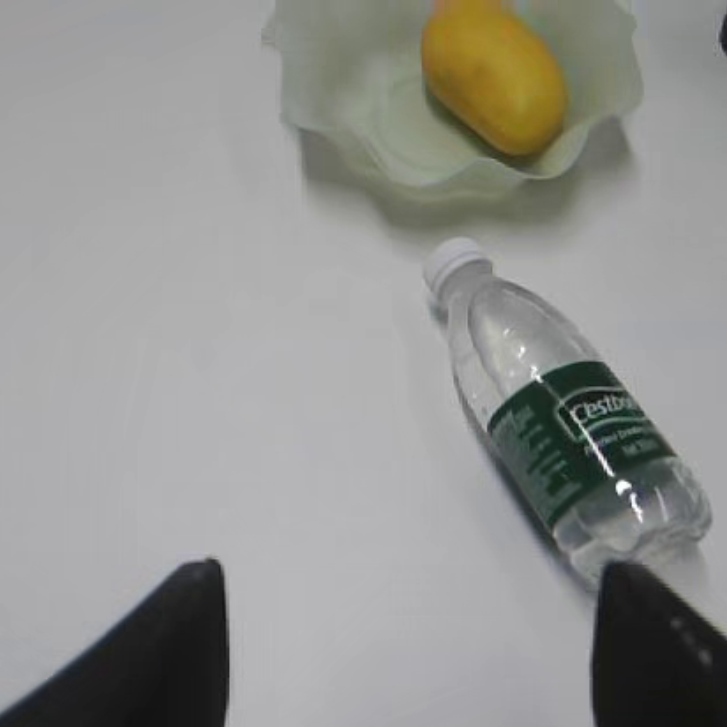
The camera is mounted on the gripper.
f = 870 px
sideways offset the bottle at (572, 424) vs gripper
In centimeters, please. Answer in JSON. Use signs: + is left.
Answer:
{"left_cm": -7}
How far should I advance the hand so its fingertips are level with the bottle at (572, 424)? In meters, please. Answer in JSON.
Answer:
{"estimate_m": 0.22}
